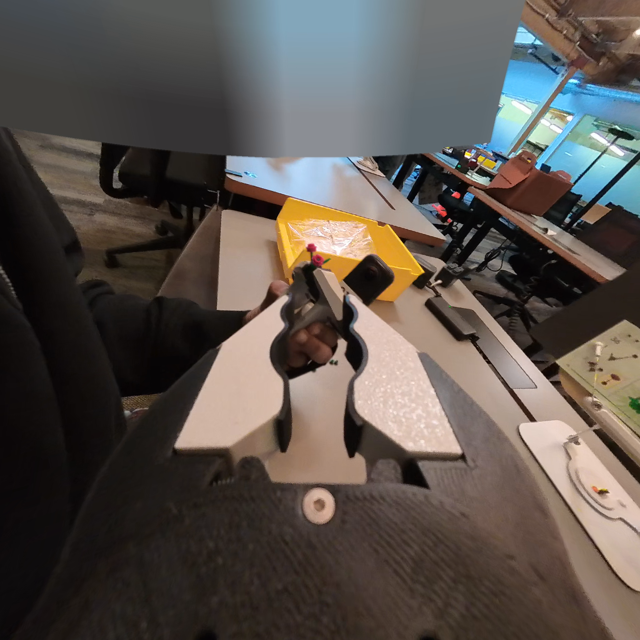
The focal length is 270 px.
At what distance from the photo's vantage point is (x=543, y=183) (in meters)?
1.881

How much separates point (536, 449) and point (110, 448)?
609 mm

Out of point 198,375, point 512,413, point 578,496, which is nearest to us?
point 198,375

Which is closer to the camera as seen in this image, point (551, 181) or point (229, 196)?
point (229, 196)

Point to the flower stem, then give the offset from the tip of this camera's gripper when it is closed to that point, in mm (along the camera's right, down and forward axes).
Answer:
(315, 259), offset (-3, -30, 44)

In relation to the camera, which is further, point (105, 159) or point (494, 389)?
point (105, 159)

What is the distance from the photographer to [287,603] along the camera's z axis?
0.039 metres

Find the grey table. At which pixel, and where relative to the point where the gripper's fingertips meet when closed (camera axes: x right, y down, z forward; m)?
[242, 263], offset (-0.159, -0.102, 0.399)

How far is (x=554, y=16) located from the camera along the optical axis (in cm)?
478.4

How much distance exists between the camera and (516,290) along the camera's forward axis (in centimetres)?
285.7

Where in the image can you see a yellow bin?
[401, 266]

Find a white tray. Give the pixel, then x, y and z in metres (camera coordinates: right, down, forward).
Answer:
(554, 450), at (0.419, 0.233, 0.480)

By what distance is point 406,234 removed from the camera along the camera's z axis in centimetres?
89.1

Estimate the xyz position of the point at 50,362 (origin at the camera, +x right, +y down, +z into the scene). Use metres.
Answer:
(-0.180, 0.028, 0.180)

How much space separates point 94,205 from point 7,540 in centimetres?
196.4

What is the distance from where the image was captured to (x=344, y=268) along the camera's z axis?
0.528 metres

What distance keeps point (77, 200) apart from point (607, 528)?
92.54 inches

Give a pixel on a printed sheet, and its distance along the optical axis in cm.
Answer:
[609, 367], 38.2 cm

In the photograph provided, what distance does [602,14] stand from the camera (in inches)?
170.56

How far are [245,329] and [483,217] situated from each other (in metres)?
2.565

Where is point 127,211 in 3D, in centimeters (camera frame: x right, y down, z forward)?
(-116.1, -65.7, 162.0)

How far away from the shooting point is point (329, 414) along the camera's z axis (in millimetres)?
380
